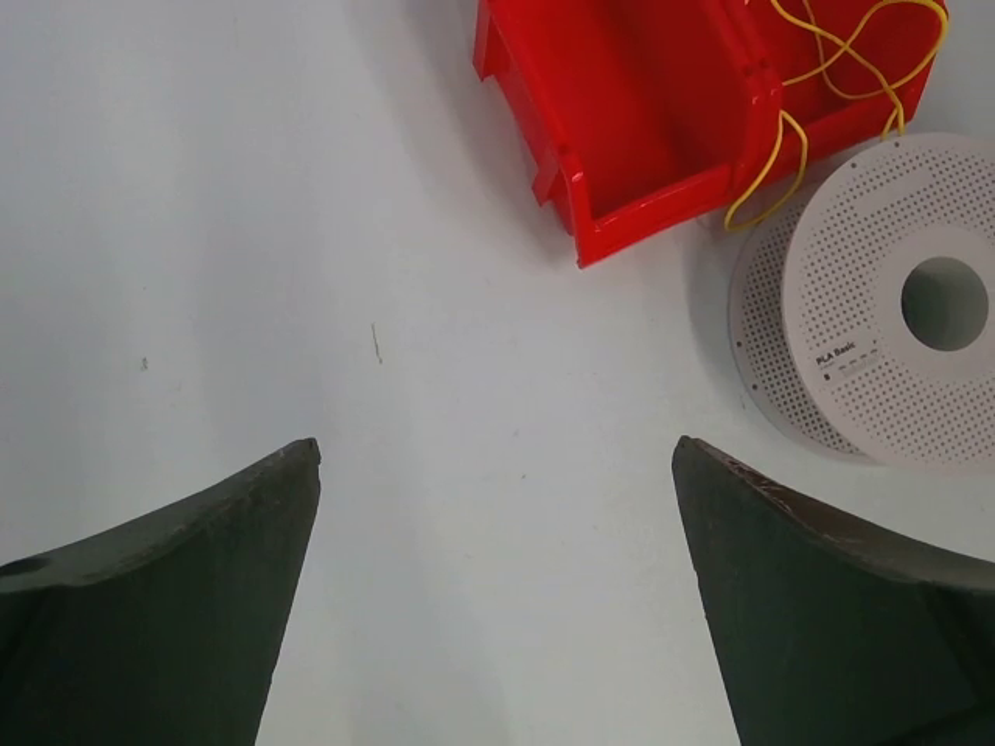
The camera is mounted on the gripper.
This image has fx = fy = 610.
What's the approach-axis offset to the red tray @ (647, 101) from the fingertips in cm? 31
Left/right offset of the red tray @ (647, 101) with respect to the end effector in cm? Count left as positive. -10
